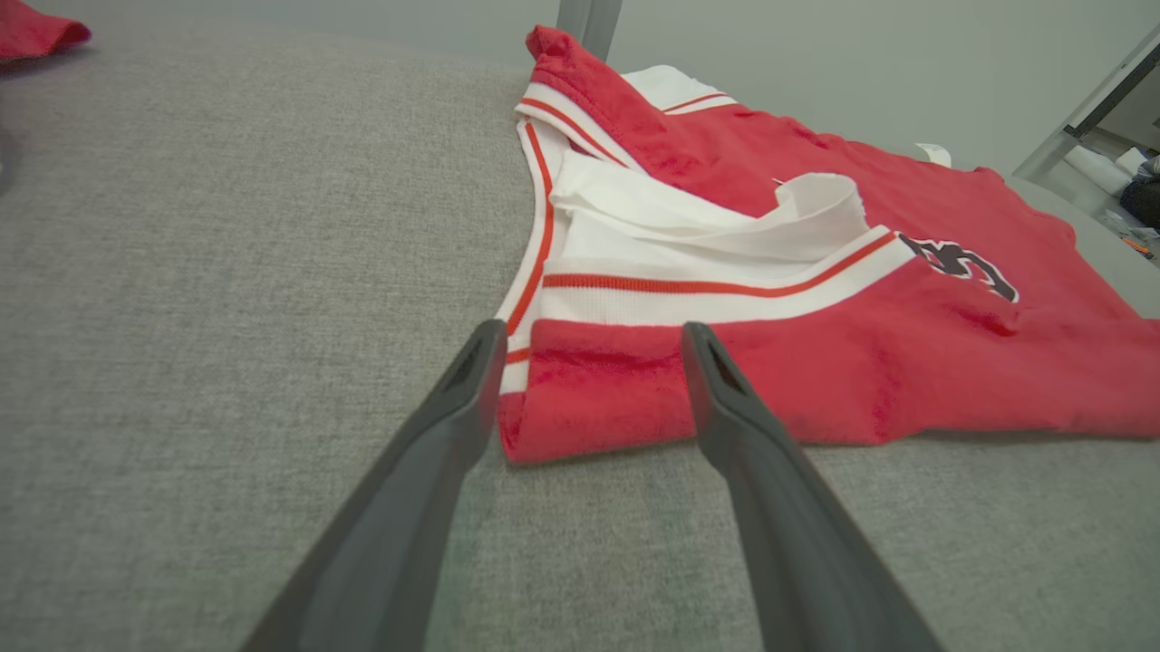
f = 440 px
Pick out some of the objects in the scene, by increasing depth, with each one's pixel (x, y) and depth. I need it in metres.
red and white shirt: [867, 294]; 0.172 m
red cloth: [997, 321]; 0.185 m

